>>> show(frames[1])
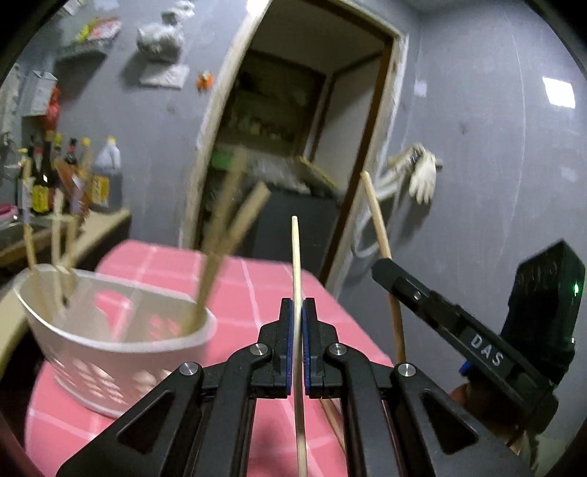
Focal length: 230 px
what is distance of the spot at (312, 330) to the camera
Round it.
It's roughly 9 centimeters from the lens.

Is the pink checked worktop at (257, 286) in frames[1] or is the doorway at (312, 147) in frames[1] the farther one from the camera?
The doorway is the more distant one.

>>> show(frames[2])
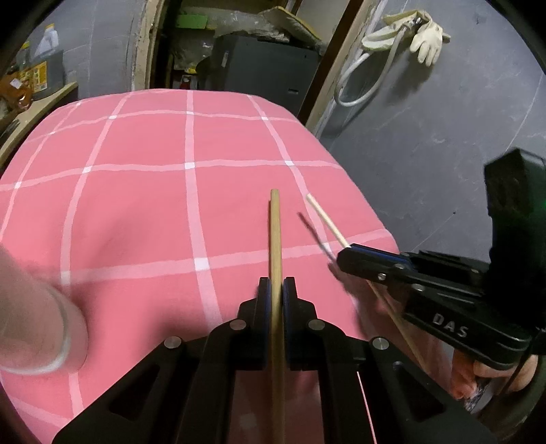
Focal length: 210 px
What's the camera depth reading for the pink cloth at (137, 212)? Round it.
14 centimeters, roughly.

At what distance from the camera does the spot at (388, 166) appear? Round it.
66 centimeters or so.

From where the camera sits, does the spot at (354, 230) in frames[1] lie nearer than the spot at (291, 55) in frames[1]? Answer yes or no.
Yes

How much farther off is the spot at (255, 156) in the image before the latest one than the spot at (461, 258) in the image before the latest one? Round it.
Depth difference is 136 centimeters.

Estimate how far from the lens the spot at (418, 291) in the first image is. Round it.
Estimated at 12 centimeters.

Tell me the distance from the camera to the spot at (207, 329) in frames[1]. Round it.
Around 15 centimeters.

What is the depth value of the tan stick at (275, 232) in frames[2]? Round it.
About 16 centimeters.

